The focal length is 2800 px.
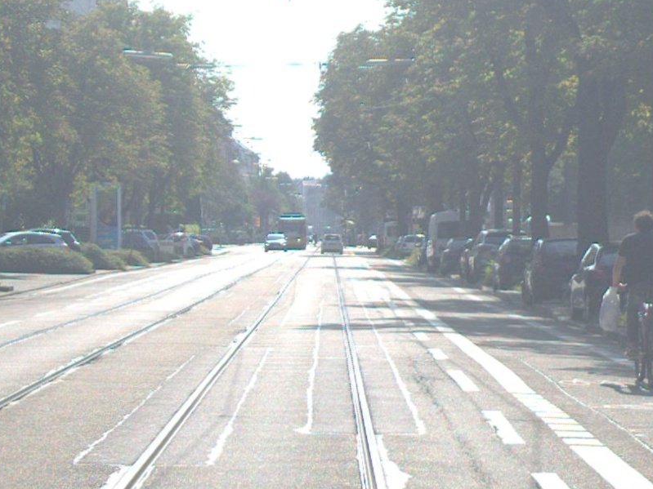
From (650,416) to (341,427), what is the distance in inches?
115

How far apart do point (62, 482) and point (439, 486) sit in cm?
220

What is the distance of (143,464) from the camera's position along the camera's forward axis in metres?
17.8

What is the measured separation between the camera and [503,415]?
22.2m

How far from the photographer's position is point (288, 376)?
2797 centimetres

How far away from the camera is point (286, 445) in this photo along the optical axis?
19.4 m

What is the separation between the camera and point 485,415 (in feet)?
72.9

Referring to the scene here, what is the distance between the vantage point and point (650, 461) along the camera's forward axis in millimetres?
18272

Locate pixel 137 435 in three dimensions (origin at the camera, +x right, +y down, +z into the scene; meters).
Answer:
(-1.34, 1.35, 19.90)

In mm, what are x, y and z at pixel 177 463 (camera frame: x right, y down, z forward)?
(-960, 1404, 18099)

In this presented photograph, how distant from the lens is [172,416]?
21914 millimetres

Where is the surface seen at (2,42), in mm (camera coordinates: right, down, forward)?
(-7390, -4594, 63872)

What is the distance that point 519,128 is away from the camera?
261 feet

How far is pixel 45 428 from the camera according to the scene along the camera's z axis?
20755 millimetres
